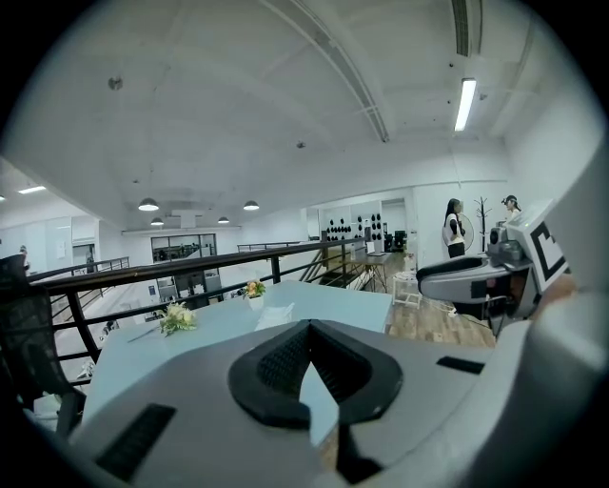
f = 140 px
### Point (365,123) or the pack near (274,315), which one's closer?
pack near (274,315)

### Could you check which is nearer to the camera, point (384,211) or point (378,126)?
point (378,126)

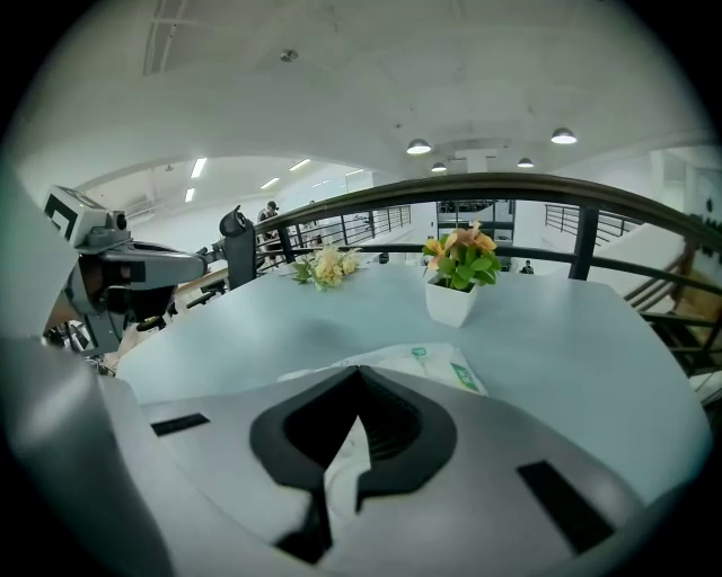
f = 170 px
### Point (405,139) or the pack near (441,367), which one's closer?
pack near (441,367)

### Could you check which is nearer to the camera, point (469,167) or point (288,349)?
point (288,349)

